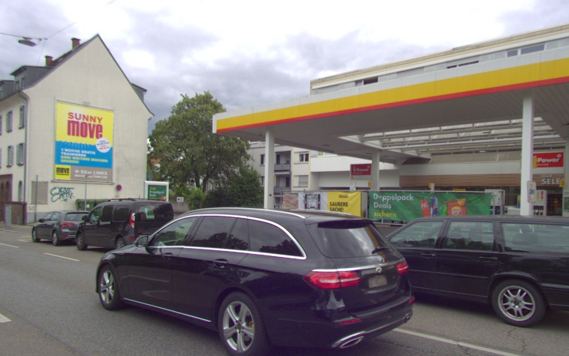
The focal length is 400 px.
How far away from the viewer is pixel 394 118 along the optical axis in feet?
53.3

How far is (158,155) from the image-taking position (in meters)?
39.9

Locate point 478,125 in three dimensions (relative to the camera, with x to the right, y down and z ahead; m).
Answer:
(8.96, -2.34, 18.18)

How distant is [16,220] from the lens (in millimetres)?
34540

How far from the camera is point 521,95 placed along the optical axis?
1232 centimetres

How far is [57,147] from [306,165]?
24.5 meters

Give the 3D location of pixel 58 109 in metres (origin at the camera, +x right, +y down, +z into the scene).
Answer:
(-19.28, -5.64, 34.39)

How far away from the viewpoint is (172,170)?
39897 millimetres

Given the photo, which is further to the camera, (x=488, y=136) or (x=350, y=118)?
(x=488, y=136)

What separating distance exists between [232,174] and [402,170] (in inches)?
820

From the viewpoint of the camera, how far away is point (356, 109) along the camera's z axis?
543 inches

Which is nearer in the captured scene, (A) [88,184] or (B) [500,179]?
(B) [500,179]

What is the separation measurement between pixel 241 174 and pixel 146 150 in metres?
15.1

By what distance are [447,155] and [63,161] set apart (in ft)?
103

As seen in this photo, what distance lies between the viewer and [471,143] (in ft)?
68.0

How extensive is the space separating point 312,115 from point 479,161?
56.0ft

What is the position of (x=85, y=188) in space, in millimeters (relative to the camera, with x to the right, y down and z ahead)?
(-17840, 900, 35865)

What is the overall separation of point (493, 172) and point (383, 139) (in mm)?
10117

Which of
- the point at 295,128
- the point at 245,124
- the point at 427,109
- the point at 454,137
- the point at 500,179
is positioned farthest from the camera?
the point at 500,179

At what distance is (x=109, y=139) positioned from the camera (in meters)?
37.6

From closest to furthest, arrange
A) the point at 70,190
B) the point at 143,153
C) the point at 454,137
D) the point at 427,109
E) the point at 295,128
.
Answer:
the point at 427,109 → the point at 295,128 → the point at 454,137 → the point at 70,190 → the point at 143,153

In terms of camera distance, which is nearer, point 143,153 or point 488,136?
point 488,136

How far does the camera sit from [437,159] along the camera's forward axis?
1146 inches
